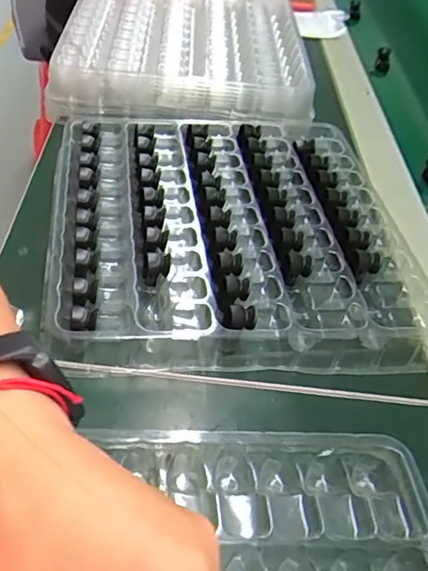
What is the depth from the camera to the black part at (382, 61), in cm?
66.4
